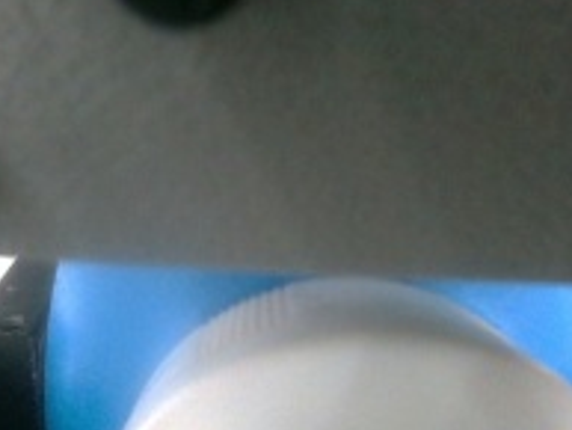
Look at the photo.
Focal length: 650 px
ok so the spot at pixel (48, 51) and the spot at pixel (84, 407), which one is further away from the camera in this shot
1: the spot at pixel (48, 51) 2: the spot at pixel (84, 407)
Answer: 2
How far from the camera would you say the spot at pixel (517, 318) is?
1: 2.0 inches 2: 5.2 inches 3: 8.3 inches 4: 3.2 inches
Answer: 4
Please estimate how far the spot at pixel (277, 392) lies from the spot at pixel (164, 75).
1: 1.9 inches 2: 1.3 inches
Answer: 2
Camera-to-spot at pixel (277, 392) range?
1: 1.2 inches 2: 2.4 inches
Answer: 2
